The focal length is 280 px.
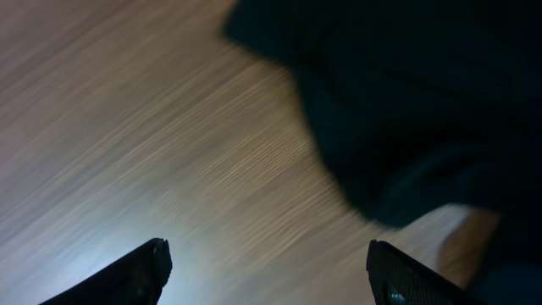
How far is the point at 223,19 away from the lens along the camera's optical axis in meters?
0.240

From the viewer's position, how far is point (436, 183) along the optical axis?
20.3cm

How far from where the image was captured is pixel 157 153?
0.237m

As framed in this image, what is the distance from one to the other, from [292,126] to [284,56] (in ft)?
0.196

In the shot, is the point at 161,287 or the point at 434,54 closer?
the point at 161,287

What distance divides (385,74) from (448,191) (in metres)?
0.101

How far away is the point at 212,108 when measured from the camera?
0.768ft

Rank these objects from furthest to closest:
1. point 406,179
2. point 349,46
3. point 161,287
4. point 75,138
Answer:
1. point 75,138
2. point 349,46
3. point 406,179
4. point 161,287

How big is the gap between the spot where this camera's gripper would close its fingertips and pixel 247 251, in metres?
0.133

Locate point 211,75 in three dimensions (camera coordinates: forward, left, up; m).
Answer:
(0.237, 0.049, 0.066)

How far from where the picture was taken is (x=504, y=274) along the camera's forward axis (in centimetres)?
19.4

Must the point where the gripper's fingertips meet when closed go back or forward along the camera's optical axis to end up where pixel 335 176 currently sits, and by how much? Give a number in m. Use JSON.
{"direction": "forward", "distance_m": 0.121}

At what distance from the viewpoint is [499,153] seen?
0.659 ft

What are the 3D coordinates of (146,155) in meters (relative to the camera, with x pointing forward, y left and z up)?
(0.238, 0.106, -0.003)

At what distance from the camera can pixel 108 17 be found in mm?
256

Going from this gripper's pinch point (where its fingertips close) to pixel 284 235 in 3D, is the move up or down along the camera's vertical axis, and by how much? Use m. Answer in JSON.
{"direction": "down", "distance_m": 0.031}

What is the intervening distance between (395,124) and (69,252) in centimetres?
29.7

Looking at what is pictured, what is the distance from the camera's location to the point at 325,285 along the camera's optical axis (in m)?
0.209

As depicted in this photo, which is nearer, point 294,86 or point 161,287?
point 161,287

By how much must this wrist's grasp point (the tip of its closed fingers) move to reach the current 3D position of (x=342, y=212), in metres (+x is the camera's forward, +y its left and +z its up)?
(0.118, -0.058, -0.012)

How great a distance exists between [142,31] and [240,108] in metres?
0.119

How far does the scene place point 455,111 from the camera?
208 mm

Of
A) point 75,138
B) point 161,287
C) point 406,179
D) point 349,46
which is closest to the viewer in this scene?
point 161,287

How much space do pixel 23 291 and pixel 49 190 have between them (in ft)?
0.299

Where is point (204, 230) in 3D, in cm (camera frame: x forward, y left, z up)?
(22.6, 5.3, -6.4)

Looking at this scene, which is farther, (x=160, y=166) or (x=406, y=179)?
(x=160, y=166)

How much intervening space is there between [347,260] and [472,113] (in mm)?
147
